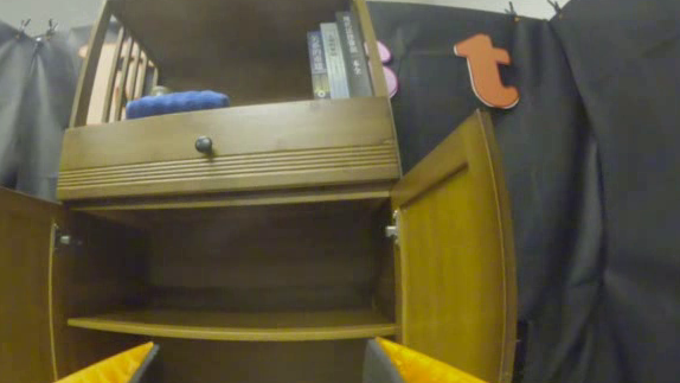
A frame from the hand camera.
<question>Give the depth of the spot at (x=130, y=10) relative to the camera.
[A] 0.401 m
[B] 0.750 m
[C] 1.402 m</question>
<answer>B</answer>
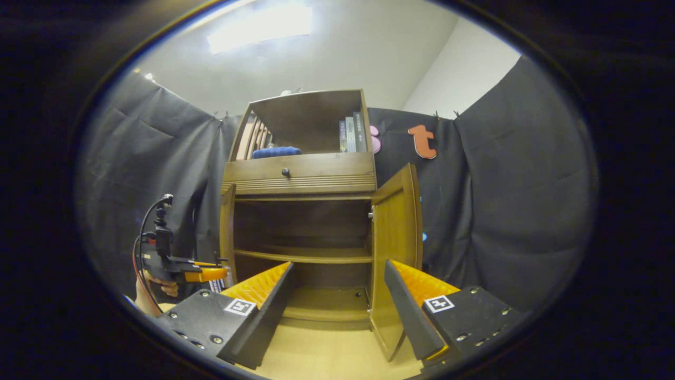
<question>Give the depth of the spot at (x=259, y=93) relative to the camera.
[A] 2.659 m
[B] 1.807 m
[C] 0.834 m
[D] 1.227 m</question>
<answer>B</answer>
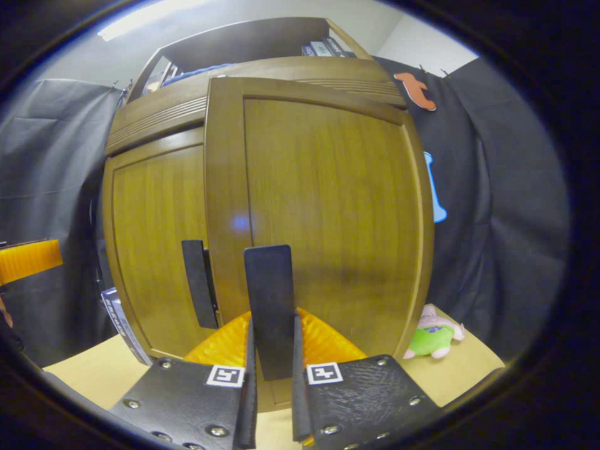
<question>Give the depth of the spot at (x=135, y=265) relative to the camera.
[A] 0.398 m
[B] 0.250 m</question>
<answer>B</answer>
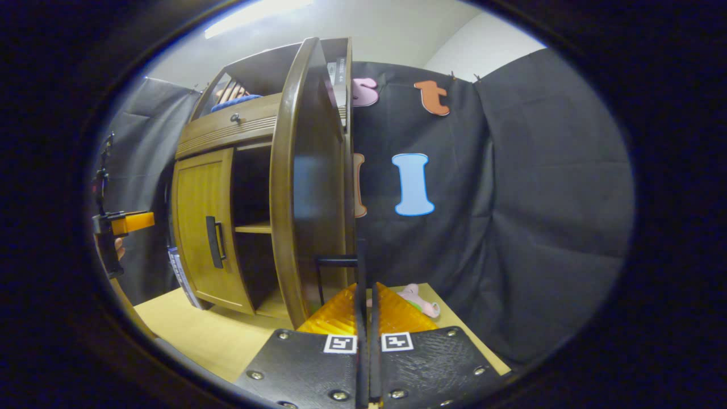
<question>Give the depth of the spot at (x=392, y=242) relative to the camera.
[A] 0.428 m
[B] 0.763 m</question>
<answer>B</answer>
